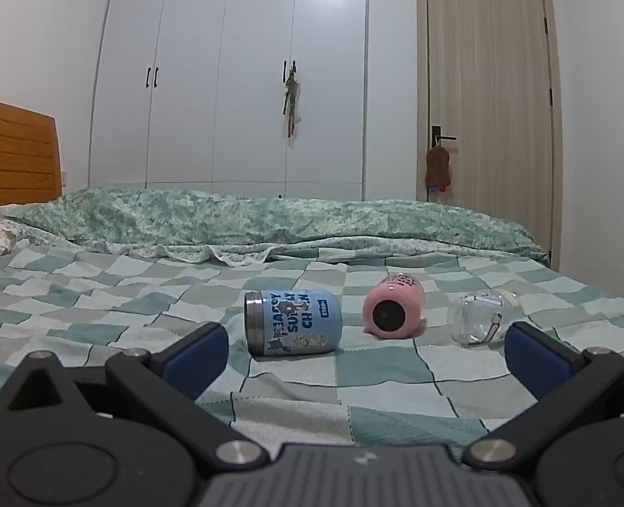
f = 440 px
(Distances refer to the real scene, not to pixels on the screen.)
Distance (the point at x=231, y=231, the point at x=226, y=142): 4 ft
Distance (the point at x=351, y=478, the point at x=41, y=53): 8 ft
Distance (the point at x=505, y=94, the point at x=114, y=312): 8 ft
